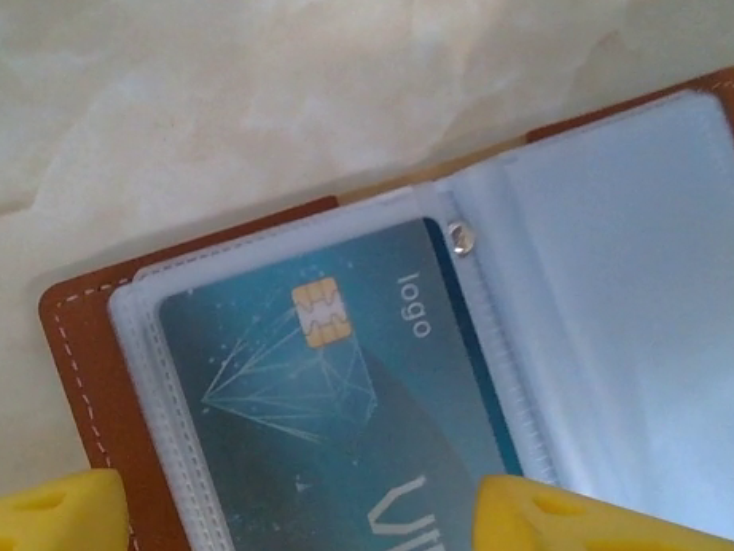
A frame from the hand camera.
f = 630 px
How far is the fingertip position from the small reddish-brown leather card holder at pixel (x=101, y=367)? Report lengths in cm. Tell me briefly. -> About 4.2 centimetres.
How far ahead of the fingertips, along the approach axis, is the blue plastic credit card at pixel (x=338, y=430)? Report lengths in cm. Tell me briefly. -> Roughly 1.8 centimetres ahead of the tips.
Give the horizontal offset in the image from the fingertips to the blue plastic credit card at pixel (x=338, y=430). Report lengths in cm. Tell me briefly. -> About 0.7 centimetres to the right, I think.
